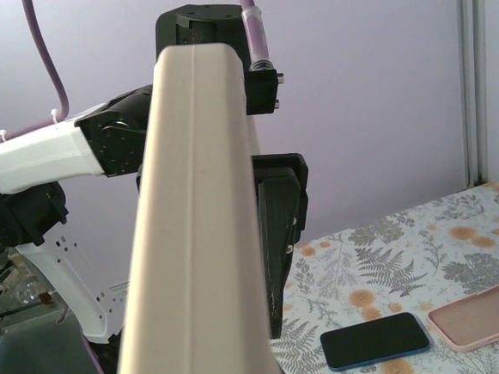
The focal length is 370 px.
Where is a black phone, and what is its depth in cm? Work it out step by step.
Location: (386, 339)
Edges: (325, 354), (423, 329)
Apparent size = sqrt((423 - 325)^2 + (354 - 329)^2) = 101 px
Physical size: about 14.9 cm
Depth = focal length * physical size / apparent size = 370 * 14.9 / 101 = 54.6 cm
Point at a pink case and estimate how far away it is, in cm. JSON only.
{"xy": [498, 313], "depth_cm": 52.7}
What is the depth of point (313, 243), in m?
0.81
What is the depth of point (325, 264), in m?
0.75
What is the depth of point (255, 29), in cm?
19.3
